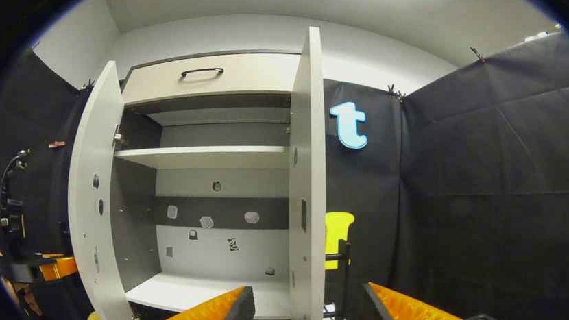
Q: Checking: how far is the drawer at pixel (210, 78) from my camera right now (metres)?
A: 0.169 metres
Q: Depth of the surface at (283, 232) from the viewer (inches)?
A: 9.1 inches
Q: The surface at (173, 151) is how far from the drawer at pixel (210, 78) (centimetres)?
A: 7.5 centimetres
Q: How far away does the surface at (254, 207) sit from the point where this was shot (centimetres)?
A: 23.5 centimetres
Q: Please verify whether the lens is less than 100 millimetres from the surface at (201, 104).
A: No
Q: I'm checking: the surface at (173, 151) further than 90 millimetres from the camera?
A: Yes
